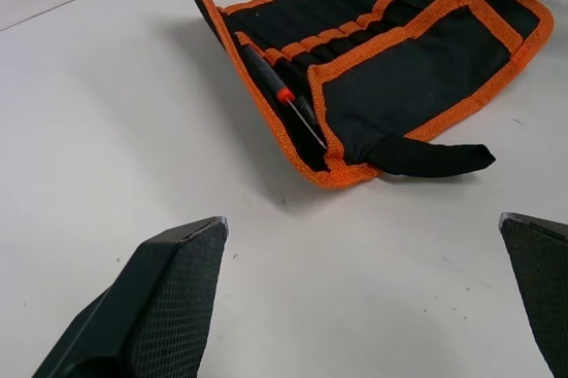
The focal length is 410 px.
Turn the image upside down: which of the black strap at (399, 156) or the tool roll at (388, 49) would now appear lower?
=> The tool roll.
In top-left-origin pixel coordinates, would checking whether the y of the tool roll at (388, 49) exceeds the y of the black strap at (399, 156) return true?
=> No.
